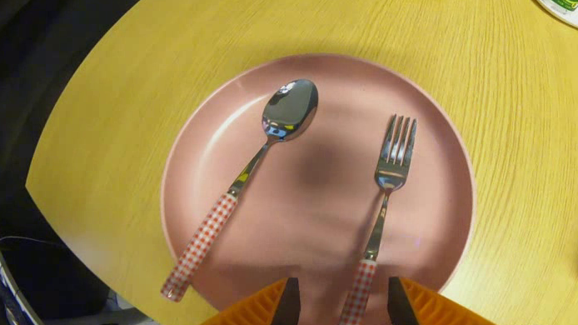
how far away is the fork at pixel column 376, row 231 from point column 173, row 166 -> about 149 millimetres
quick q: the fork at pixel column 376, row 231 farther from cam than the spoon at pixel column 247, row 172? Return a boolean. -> false
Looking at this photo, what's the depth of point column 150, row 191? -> about 219 millimetres
